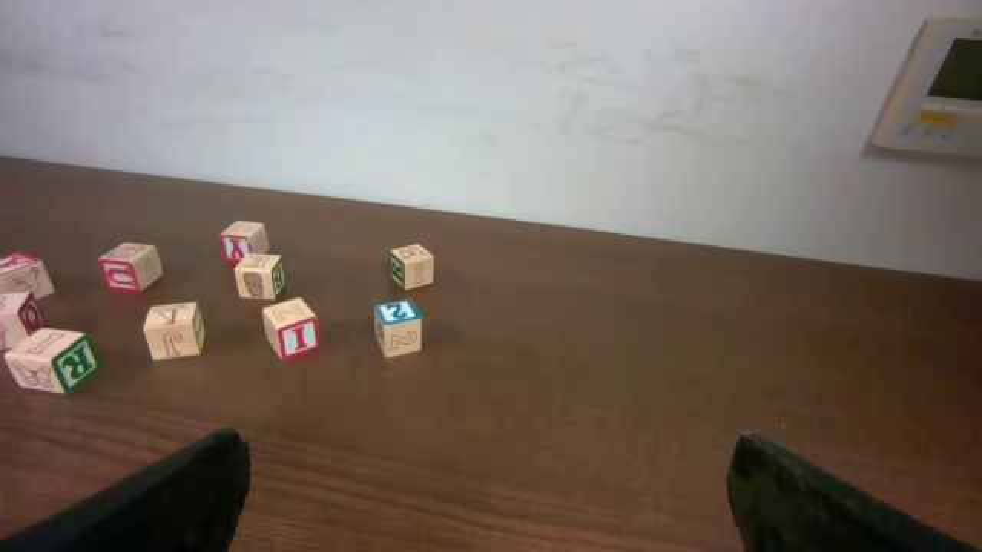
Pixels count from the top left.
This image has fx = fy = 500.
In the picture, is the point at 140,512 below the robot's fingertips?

Yes.

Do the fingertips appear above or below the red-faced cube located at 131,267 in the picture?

Below.

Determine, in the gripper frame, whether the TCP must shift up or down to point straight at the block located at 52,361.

Down.

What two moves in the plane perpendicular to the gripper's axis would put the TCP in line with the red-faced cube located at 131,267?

Left by 305 mm; down by 98 mm.

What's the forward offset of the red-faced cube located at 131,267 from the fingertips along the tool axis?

Approximately 310 mm.

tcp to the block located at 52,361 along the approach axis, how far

Approximately 186 mm.

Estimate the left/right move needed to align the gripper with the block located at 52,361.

Left by 275 mm.

